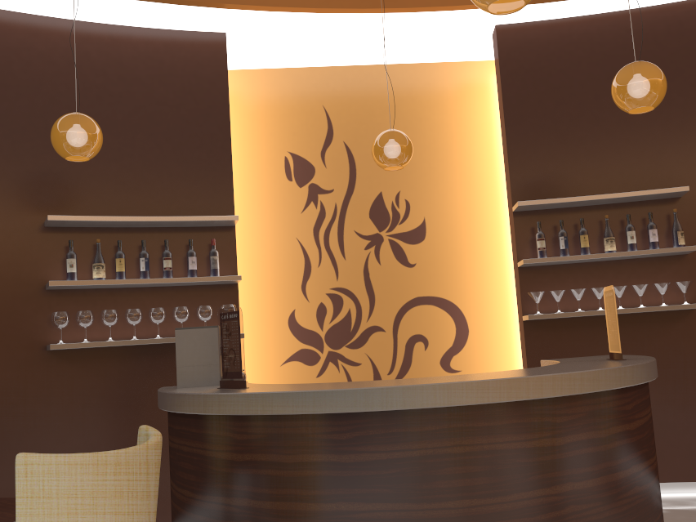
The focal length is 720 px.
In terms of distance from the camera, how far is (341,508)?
308cm

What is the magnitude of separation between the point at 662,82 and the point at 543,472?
7.54 feet

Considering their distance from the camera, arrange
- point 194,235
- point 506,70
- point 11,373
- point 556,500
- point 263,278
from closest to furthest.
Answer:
point 556,500 < point 11,373 < point 194,235 < point 506,70 < point 263,278

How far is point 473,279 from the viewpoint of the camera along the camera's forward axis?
21.2 feet

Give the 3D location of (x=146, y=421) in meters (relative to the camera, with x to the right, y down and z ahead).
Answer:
(-1.45, 1.15, 5.20)

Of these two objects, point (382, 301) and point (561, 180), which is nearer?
point (561, 180)

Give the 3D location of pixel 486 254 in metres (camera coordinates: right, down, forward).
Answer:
(1.24, -0.06, 6.49)

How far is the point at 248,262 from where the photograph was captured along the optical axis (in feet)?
20.8

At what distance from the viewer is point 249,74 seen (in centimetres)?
653

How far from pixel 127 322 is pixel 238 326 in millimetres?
1771

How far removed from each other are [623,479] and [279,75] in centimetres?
458

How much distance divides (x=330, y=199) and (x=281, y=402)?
349 cm

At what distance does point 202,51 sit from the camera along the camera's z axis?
5.68m

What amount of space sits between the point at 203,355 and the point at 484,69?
4.04 m

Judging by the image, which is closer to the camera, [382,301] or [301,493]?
[301,493]

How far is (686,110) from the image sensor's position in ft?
18.5

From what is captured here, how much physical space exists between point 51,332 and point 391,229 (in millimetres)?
2940

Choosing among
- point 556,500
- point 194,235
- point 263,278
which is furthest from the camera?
point 263,278

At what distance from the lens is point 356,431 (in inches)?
122

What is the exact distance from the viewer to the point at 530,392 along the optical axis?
3098mm

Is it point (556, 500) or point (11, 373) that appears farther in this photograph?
point (11, 373)

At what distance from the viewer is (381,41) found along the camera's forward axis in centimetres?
630

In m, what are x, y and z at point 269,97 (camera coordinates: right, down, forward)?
(-0.70, -1.47, 6.52)
